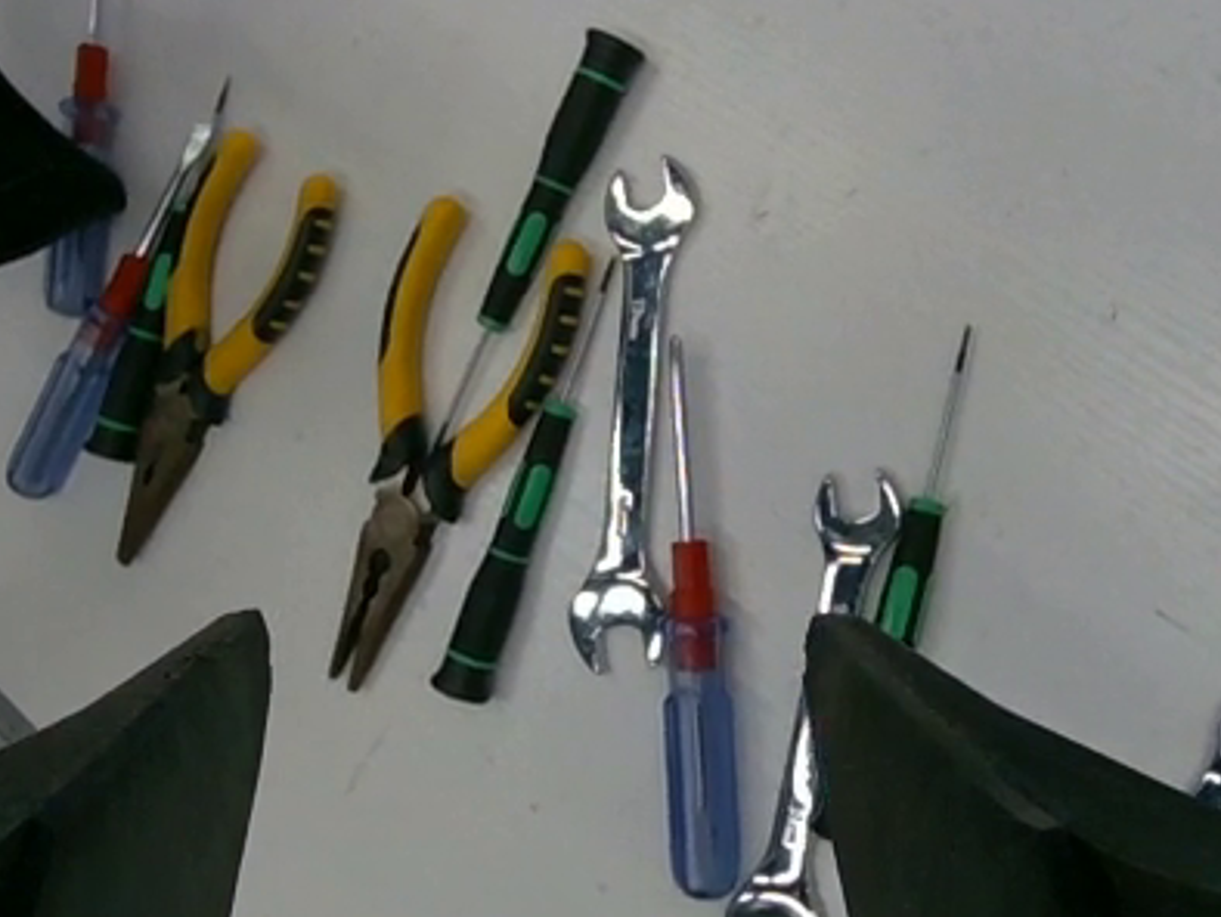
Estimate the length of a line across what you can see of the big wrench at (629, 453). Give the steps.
True size ~ 12.8 cm
Edge pixels: (617, 625), (648, 208)
Size in the image = sqrt((648 - 617)**2 + (625 - 208)**2) = 418 px
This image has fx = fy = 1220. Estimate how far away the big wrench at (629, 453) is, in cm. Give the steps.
Depth = focal length * true size / size in the image = 1220 * 12.8 / 418 = 37.4 cm
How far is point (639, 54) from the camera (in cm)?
37.2
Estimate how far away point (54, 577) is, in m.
0.469
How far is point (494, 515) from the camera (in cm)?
39.3
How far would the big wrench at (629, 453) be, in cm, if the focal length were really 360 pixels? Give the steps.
Depth = focal length * true size / size in the image = 360 * 12.8 / 418 = 11.0 cm
